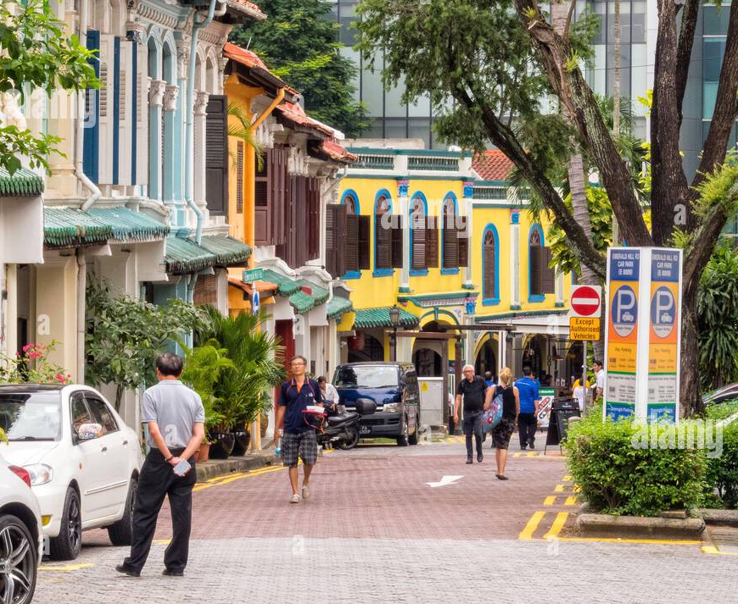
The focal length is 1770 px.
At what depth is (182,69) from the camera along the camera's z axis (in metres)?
31.0

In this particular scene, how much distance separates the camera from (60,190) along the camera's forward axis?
78.8ft

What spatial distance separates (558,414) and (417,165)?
25.7 meters

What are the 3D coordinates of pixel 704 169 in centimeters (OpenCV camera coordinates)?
(407, -161, 2133)

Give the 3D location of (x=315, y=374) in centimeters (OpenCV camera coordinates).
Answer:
(-150, 204, 5030)

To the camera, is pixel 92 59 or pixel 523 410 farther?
pixel 523 410

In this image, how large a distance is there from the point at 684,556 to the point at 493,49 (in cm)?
989

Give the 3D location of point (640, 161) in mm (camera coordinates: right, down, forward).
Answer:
(6161, -3190, 39907)

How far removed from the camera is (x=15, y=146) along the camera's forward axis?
488 inches

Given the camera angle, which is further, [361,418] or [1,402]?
[361,418]

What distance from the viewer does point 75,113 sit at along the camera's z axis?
23958mm

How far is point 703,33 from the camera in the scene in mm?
63190

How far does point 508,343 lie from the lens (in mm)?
69488

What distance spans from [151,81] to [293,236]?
1528 centimetres

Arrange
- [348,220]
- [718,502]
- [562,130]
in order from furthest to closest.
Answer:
[348,220], [562,130], [718,502]

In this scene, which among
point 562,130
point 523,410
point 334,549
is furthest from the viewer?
point 523,410

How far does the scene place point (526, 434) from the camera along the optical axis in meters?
35.2

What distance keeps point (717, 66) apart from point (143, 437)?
131ft

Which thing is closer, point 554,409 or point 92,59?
point 92,59

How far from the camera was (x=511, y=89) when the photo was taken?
24349mm

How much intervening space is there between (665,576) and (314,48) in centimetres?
5884

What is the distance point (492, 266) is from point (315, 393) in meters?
46.5

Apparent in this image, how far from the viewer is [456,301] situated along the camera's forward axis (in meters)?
65.0
